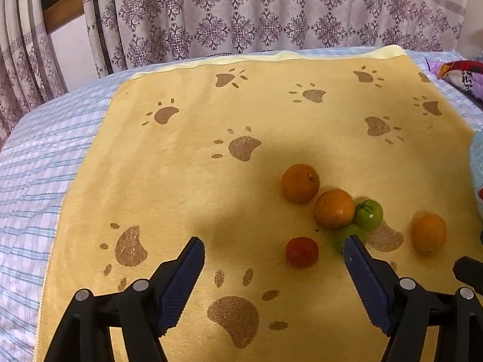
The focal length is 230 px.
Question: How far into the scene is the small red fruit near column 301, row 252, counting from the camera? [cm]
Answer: approx. 17.1 cm

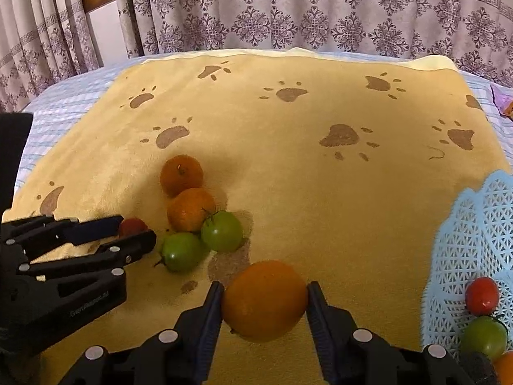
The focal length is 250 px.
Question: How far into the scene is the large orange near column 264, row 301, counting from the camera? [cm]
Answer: approx. 10.1 cm

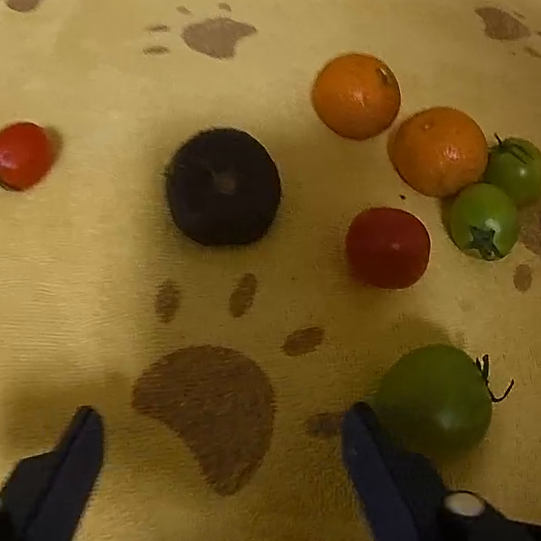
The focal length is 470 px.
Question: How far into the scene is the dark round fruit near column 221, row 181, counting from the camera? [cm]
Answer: approx. 14.5 cm

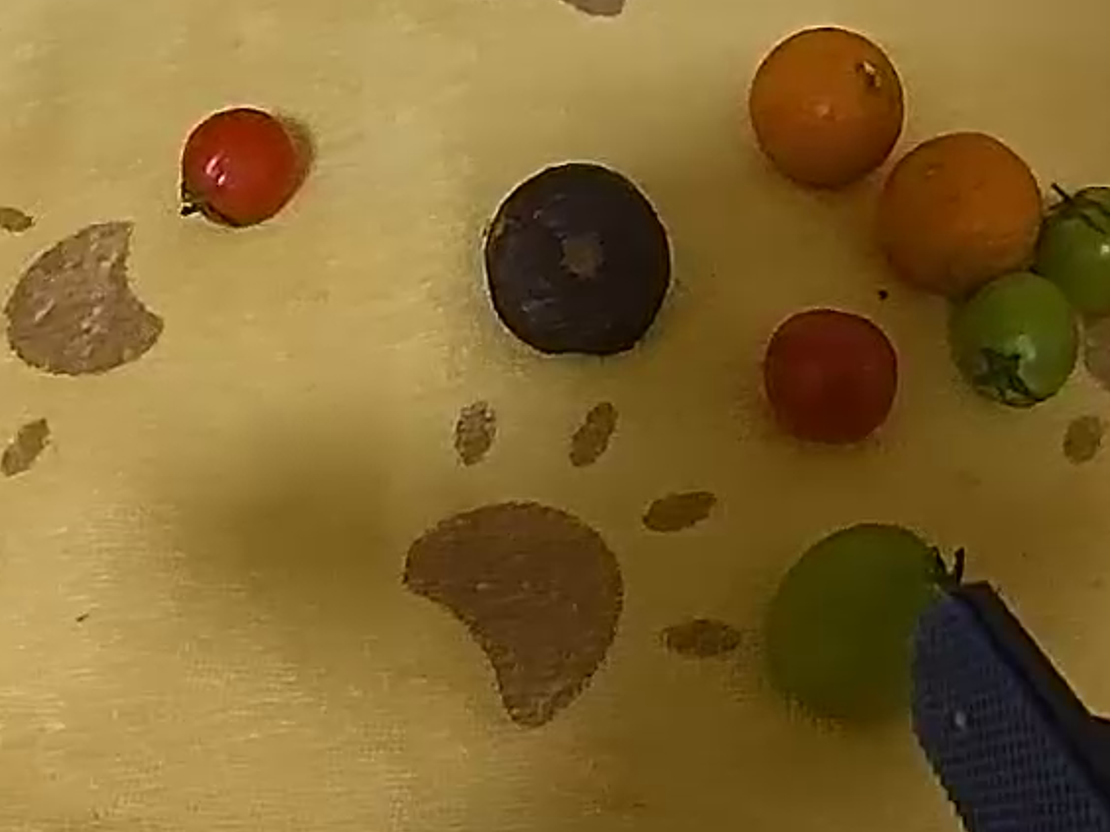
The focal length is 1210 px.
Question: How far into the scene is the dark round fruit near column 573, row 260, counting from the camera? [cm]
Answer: approx. 24.6 cm

